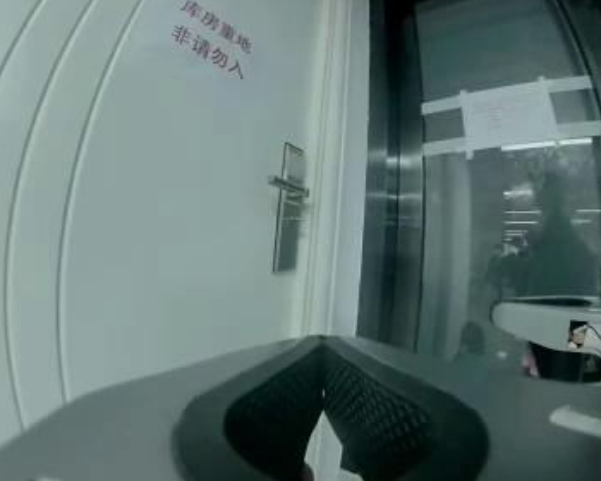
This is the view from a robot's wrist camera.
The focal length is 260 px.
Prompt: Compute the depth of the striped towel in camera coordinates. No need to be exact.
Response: Striped towel not visible

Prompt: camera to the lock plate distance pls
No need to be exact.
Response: Around 65 cm

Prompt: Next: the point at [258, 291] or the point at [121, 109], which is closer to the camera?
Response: The point at [121, 109]

